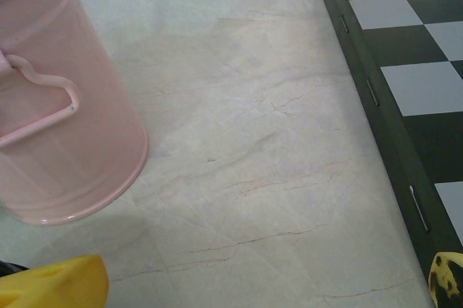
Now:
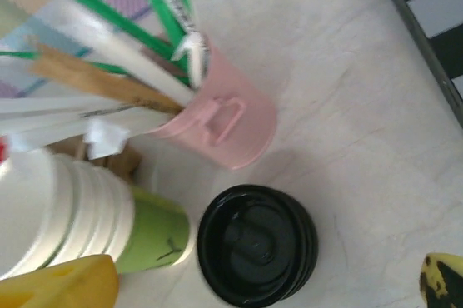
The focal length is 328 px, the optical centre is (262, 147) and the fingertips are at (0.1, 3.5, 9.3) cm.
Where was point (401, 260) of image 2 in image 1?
out of view
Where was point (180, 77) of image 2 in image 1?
out of view
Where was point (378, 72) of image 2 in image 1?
[314, 149]
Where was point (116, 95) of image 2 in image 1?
out of view
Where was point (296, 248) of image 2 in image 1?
out of view
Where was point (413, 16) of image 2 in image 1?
[386, 84]
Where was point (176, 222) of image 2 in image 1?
out of view
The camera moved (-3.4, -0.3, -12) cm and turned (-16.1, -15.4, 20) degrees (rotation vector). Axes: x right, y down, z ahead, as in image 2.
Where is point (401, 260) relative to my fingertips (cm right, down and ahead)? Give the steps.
Same point in image 1: out of view, so can't triangulate
Estimated depth ≈ 24.3 cm
Right of the camera = (x - centre x) * depth / focal length = (401 - 262) * 24.3 / 328 = 10.3 cm
Down from the camera = (y - centre y) * depth / focal length = (260 - 147) * 24.3 / 328 = 8.4 cm
From the fingertips = (right, down, depth) - fingertips = (10.3, 8.4, 24.3) - (0.1, 3.5, 9.3) = (10.2, 4.9, 15.0) cm
Would the fingertips close on that exact spot? no
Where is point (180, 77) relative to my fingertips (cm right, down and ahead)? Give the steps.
Same point in image 1: out of view, so can't triangulate
Estimated depth ≈ 28.2 cm
Right of the camera = (x - centre x) * depth / focal length = (180 - 262) * 28.2 / 328 = -7.1 cm
Down from the camera = (y - centre y) * depth / focal length = (77 - 147) * 28.2 / 328 = -6.0 cm
From the fingertips = (right, down, depth) - fingertips = (-7.1, -6.0, 28.2) - (0.1, 3.5, 9.3) = (-7.2, -9.5, 18.9) cm
Would the fingertips close on that exact spot? no
